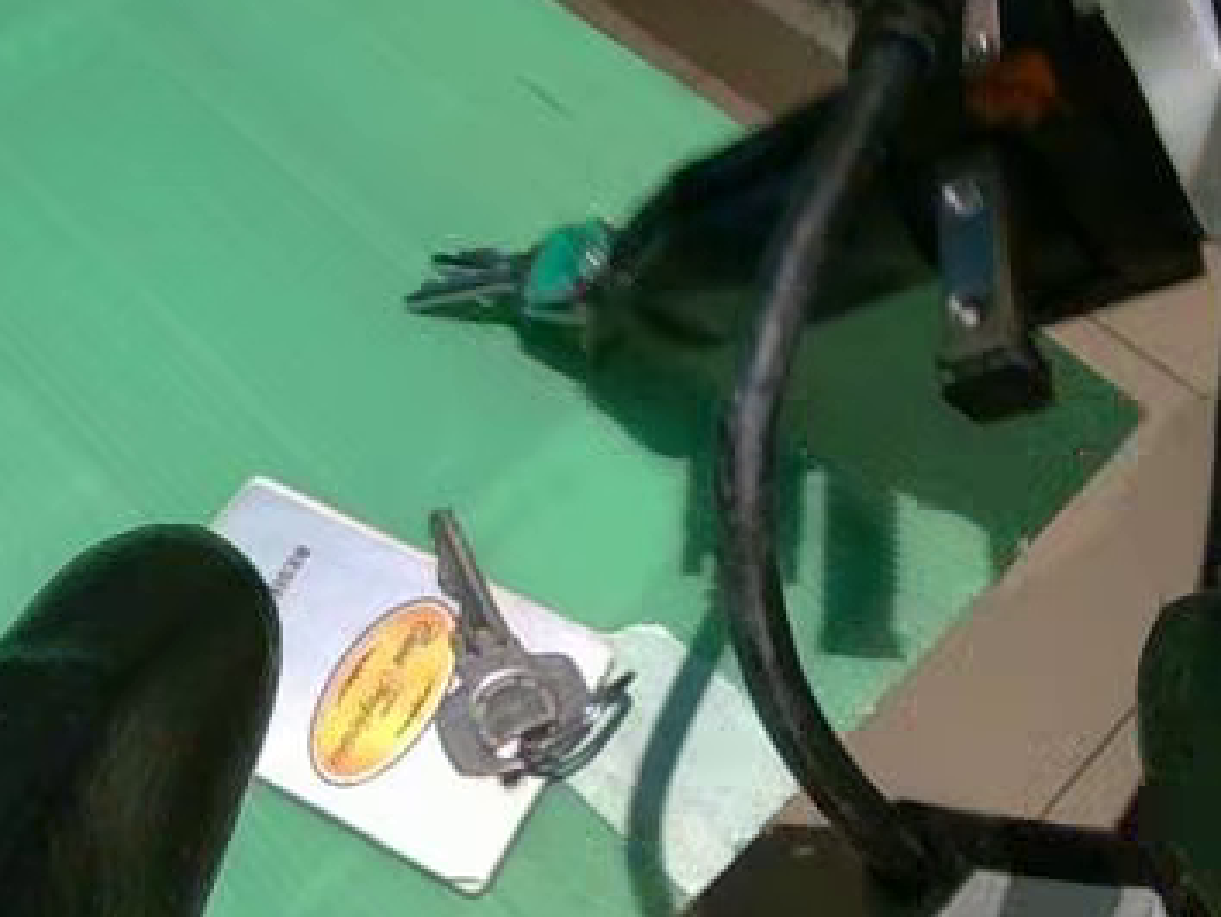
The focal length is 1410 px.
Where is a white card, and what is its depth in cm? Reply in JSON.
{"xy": [391, 680], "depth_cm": 25.0}
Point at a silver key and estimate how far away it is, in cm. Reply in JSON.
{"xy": [481, 660], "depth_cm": 25.1}
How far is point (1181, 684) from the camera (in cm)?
9.9
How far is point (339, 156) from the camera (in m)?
0.32
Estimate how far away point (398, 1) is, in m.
0.35
